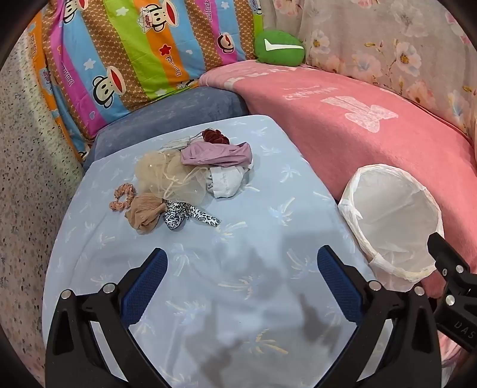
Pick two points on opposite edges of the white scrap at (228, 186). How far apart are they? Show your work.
Physical size ~ 5.0 cm
Opposite edges: (228, 167), (228, 197)
Size in pixels = 197 - 167 = 30 px
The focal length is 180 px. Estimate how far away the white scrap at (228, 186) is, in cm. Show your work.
Depth = focal length * physical size / size in pixels = 180 * 5.0 / 30 = 30.0 cm
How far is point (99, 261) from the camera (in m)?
0.247
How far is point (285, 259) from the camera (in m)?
0.233
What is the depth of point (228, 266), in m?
0.235
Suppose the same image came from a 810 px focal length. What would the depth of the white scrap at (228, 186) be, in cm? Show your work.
Depth = focal length * physical size / size in pixels = 810 * 5.0 / 30 = 135.0 cm
